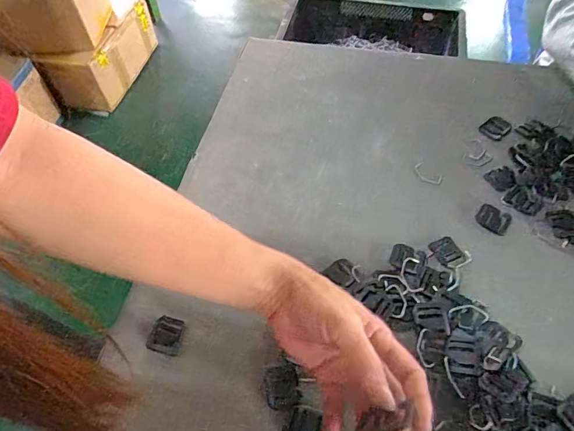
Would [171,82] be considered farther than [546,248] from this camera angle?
Yes

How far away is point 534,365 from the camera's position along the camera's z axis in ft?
1.303

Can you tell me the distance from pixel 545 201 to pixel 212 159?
40.2cm

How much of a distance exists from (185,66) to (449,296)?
5.002 feet

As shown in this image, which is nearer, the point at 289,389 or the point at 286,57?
the point at 289,389

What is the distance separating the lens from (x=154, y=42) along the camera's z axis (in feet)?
5.728

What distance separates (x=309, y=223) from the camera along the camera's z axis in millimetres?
507

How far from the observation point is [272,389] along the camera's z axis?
0.392m

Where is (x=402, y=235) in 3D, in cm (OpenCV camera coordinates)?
(12.8, 2.2, 48.0)

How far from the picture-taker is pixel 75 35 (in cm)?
134.6

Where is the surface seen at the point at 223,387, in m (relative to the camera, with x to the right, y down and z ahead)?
(-0.058, 0.156, 0.395)

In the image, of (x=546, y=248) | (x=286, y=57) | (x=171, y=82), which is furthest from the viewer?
(x=171, y=82)

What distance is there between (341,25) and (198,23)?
1210 mm

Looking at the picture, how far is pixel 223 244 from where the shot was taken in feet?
1.016

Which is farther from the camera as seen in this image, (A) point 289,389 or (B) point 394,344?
(A) point 289,389

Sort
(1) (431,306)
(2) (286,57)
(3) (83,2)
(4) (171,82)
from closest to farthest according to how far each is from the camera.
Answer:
(1) (431,306), (2) (286,57), (3) (83,2), (4) (171,82)

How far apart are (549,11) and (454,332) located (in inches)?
18.62

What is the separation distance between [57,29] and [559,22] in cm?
134.4

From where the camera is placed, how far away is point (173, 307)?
1.436ft

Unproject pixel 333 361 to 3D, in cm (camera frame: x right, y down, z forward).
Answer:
(3.4, 10.8, 32.0)

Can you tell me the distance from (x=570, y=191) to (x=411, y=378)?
35.8cm

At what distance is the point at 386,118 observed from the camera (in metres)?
0.591

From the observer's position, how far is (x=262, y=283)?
313 mm
